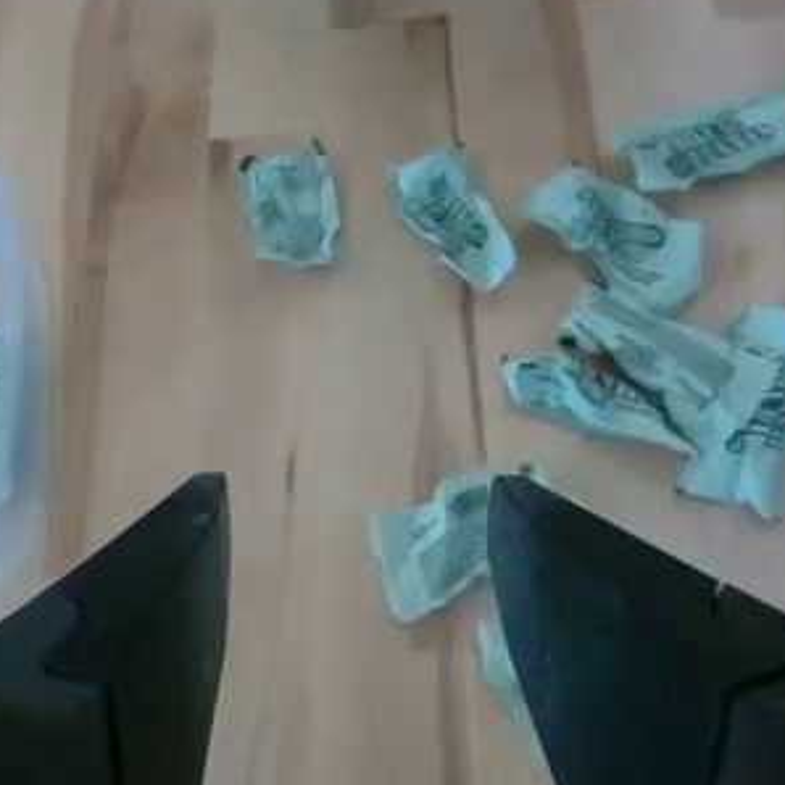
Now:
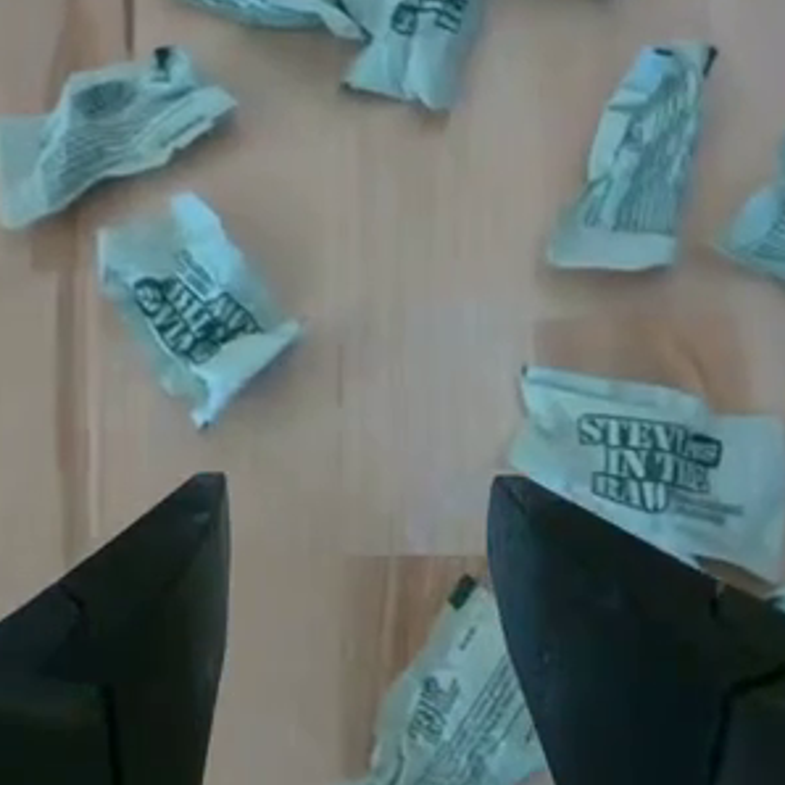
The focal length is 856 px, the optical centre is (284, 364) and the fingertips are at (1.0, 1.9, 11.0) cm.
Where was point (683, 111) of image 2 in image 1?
out of view
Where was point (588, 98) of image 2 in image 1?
out of view
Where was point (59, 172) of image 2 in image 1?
[439, 566]
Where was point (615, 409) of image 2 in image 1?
out of view
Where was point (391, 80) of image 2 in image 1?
[725, 489]
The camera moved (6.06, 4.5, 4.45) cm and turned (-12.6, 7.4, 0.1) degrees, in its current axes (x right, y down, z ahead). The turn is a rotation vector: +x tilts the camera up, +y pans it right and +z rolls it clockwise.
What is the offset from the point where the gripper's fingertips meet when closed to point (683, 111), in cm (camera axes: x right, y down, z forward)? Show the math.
Same point in image 1: out of view, so can't triangulate
Estimated depth ≈ 17.9 cm
Right of the camera = (x - centre x) * depth / focal length = (683 - 284) * 17.9 / 856 = 8.3 cm
Down from the camera = (y - centre y) * depth / focal length = (111 - 364) * 17.9 / 856 = -5.3 cm
Offset = (right, down, depth) - fingertips = (8.3, -5.3, 17.9) - (1.0, 1.9, 11.0) = (7.3, -7.2, 6.9) cm
Is that point where the fingertips would close? no
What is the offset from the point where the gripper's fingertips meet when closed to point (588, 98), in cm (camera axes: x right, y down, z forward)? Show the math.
Same point in image 1: out of view, so can't triangulate
Estimated depth ≈ 18.8 cm
Right of the camera = (x - centre x) * depth / focal length = (588 - 284) * 18.8 / 856 = 6.7 cm
Down from the camera = (y - centre y) * depth / focal length = (98 - 364) * 18.8 / 856 = -5.8 cm
Offset = (right, down, depth) - fingertips = (6.7, -5.8, 18.8) - (1.0, 1.9, 11.0) = (5.7, -7.7, 7.8) cm
Is that point where the fingertips would close? no
